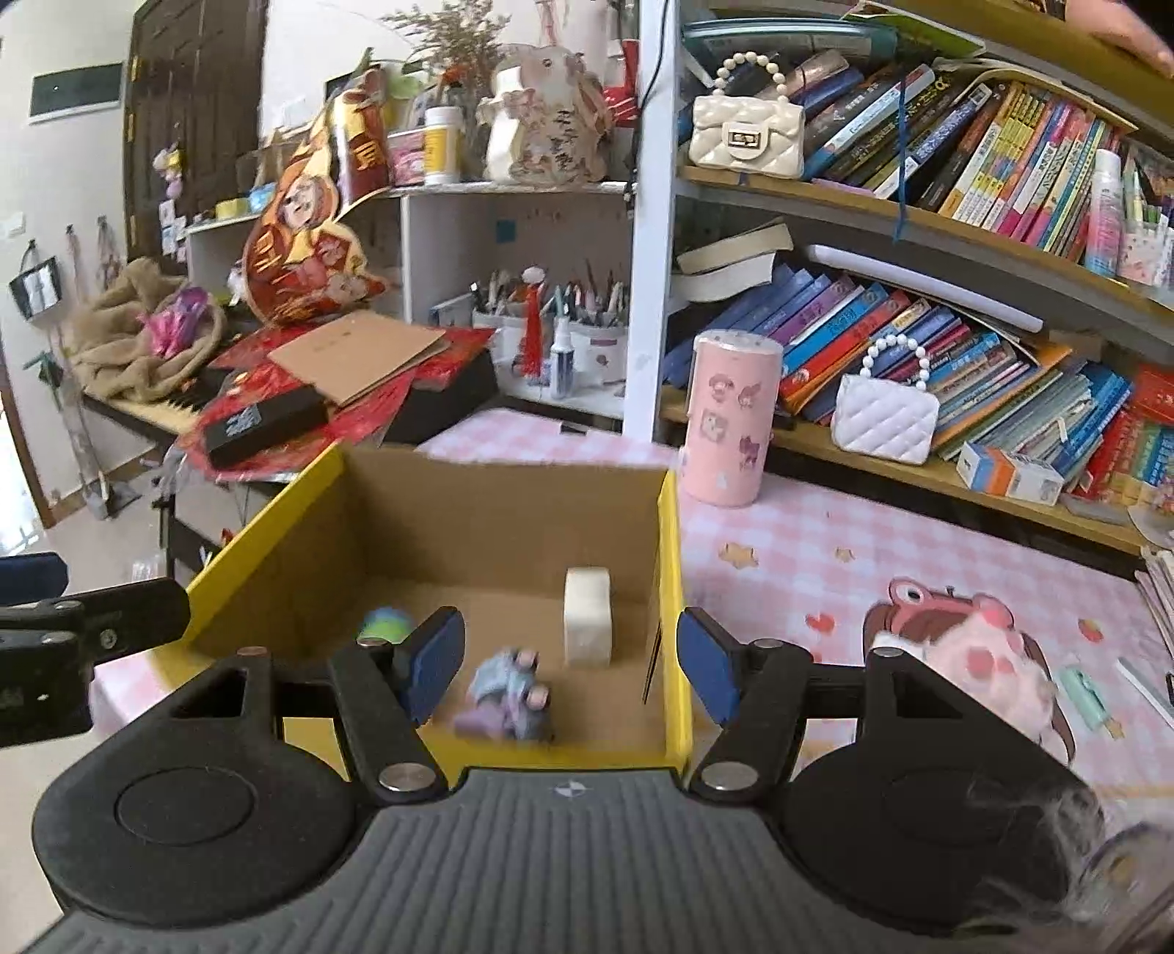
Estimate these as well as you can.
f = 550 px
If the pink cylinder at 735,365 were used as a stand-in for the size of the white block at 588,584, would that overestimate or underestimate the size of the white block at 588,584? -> Overestimate
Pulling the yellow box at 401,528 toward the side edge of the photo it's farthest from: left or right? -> Right
